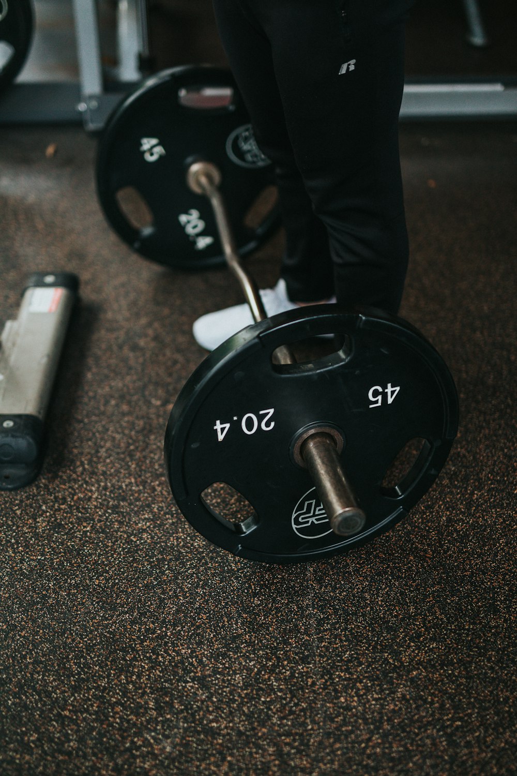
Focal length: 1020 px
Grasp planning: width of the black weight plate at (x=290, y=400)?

42.4 cm.

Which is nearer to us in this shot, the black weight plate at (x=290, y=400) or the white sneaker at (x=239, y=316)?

The black weight plate.

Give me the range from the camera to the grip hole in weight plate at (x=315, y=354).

196.4 cm.

